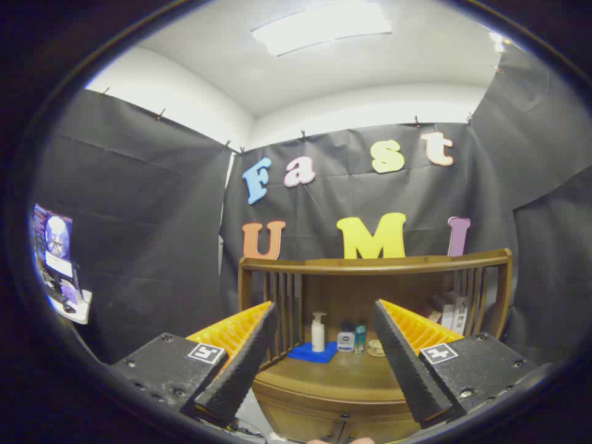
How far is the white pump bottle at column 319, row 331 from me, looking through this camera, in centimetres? 56.1
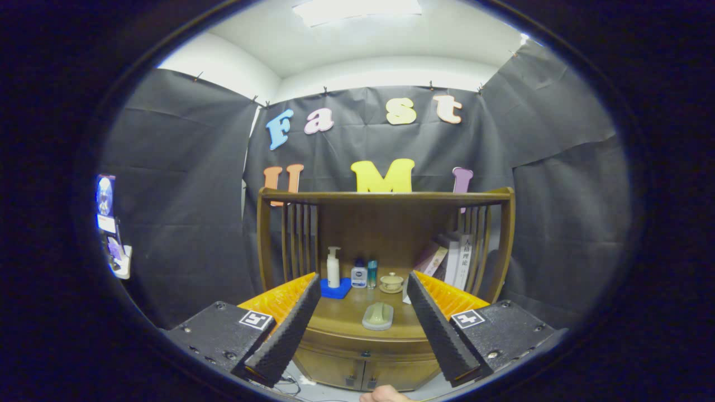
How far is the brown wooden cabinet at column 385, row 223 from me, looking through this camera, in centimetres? 64.6
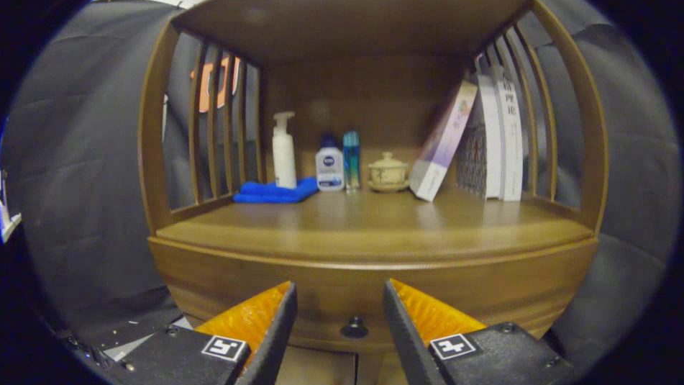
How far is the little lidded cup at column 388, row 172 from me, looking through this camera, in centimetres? 43.5
